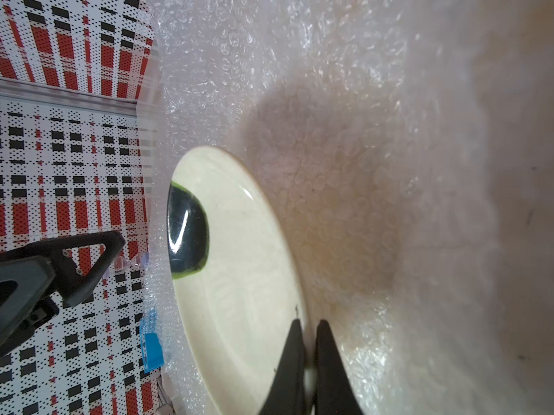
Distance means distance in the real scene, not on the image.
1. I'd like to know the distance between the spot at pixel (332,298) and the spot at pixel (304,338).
approximately 6.1 centimetres
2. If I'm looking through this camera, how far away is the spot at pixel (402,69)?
approximately 9.4 centimetres
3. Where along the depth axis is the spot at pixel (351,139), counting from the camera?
approximately 11.7 centimetres
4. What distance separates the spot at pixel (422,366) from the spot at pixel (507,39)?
approximately 12.0 centimetres
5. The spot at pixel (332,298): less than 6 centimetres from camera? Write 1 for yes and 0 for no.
0
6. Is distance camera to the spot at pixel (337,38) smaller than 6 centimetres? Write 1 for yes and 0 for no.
0
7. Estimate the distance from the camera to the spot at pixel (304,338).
approximately 7.9 centimetres
